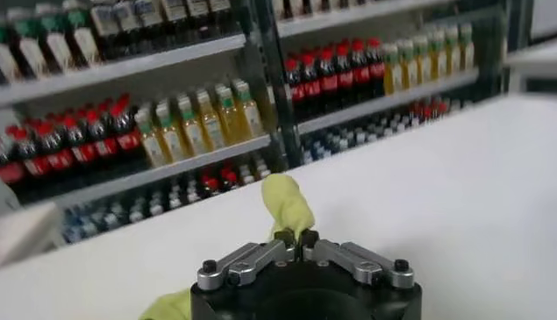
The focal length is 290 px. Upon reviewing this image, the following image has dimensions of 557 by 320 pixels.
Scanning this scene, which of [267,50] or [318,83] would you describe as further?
[318,83]

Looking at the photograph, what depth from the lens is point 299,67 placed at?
3.618 feet

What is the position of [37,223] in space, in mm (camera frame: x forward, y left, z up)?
(643, 544, -142)

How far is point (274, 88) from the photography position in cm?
94.9

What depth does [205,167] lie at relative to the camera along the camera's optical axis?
1.180 meters

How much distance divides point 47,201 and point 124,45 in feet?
1.837

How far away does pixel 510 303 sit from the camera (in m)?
0.258

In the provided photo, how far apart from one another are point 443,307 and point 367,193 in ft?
0.703

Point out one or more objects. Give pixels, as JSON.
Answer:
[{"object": "shirt", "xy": [287, 202]}]

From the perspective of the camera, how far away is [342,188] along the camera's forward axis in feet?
1.628

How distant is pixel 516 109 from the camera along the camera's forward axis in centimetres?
64.4

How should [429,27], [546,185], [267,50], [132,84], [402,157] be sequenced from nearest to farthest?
1. [546,185]
2. [402,157]
3. [267,50]
4. [132,84]
5. [429,27]

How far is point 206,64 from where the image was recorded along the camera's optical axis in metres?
1.242

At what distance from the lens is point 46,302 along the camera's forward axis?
0.385m

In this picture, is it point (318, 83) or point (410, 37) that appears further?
point (410, 37)

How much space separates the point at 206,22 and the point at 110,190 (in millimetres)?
654

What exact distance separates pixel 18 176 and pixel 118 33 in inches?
21.56

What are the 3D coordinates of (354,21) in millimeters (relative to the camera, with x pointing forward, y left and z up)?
(1387, -364, 661)
